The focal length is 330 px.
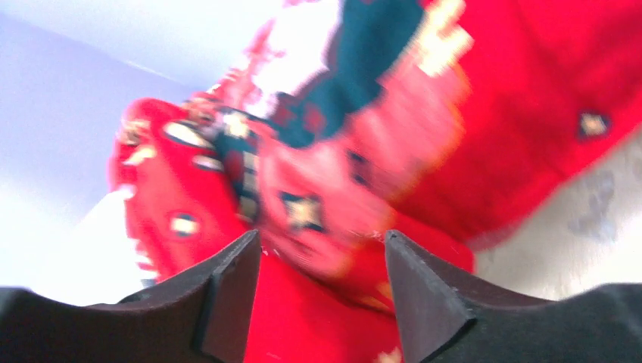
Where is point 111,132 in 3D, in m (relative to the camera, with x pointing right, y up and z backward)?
(-0.492, 0.122, -0.743)

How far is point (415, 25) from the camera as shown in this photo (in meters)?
0.184

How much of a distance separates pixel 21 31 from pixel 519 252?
0.965 meters

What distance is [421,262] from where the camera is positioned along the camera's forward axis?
11.1cm

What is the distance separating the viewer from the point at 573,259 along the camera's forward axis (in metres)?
0.264

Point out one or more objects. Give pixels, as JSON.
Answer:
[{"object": "pillowcase", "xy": [530, 91]}]

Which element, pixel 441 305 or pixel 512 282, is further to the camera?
pixel 512 282

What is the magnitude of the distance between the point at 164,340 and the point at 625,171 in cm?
32.2

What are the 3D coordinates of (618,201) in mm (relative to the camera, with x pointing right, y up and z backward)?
(223, -12, -249)

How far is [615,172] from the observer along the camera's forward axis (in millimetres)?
253

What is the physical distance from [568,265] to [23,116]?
906 millimetres

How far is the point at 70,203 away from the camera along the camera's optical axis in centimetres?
65.9

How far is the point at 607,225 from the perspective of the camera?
9.90 inches

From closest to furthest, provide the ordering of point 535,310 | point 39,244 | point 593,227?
point 535,310 → point 593,227 → point 39,244

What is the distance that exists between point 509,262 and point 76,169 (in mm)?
797

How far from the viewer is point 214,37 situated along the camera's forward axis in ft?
2.312

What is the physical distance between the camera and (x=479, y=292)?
0.269 ft

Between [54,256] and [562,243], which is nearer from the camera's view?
[562,243]
